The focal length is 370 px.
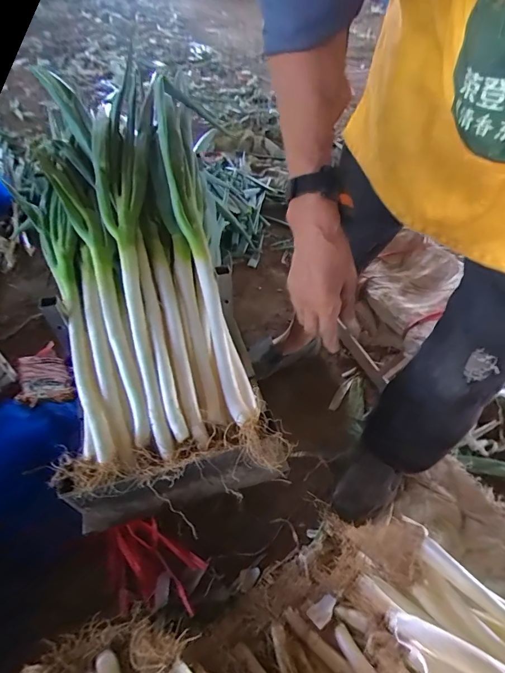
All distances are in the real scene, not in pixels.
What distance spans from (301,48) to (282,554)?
80.7cm

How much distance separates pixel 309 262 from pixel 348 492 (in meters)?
0.561

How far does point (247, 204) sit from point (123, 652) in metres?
1.445

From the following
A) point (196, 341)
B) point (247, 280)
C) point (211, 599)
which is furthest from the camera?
point (247, 280)

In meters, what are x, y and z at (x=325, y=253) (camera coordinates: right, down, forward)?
(0.085, -0.098, 0.437)

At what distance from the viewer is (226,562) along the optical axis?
2.380ft

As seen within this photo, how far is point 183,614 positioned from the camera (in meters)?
0.662

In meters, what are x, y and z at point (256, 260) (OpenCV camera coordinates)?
(0.016, -0.294, 1.448)

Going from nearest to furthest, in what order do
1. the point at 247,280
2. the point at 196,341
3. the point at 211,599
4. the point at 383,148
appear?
1. the point at 383,148
2. the point at 196,341
3. the point at 211,599
4. the point at 247,280

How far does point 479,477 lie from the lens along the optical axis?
819mm

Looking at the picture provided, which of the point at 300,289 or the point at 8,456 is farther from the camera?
the point at 8,456

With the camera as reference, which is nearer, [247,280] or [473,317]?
[473,317]

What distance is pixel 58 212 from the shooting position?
0.614 meters

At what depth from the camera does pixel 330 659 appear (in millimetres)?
506

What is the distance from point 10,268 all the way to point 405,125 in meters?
1.495

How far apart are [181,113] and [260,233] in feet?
2.508

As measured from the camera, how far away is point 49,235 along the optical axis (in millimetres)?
576

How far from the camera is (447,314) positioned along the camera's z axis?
0.536 m

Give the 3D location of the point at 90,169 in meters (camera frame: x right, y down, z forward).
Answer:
(-0.280, -0.287, 0.643)

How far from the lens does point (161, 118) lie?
0.731 m

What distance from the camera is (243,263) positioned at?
1426 mm

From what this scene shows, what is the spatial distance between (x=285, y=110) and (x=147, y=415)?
408 millimetres

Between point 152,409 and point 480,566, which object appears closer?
point 152,409
